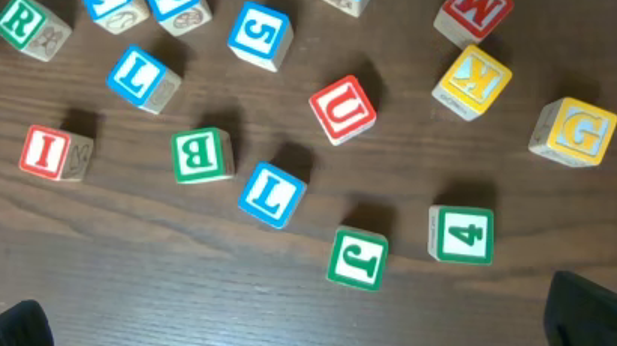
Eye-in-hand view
Straight-line check: does the red-faced cube near (340,106) lie within 0.1 m of the fingertips? True or false? false
hey, in this photo is the yellow-faced cube near (471,84) on the left or right side of the red-faced cube near (340,106)? right
In the direction the gripper is pointing, would moving 0.1 m take the fingertips beyond the yellow-faced cube near (471,84)? True or false? false
